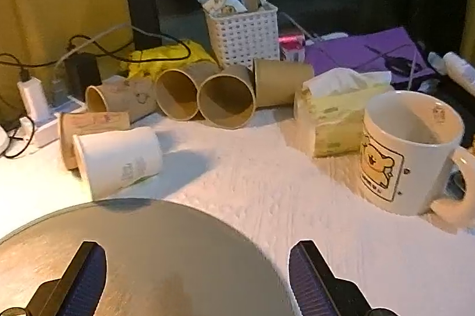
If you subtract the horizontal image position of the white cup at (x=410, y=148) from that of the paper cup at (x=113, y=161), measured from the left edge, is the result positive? No
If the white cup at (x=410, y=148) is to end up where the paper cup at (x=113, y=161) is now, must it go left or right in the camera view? Left
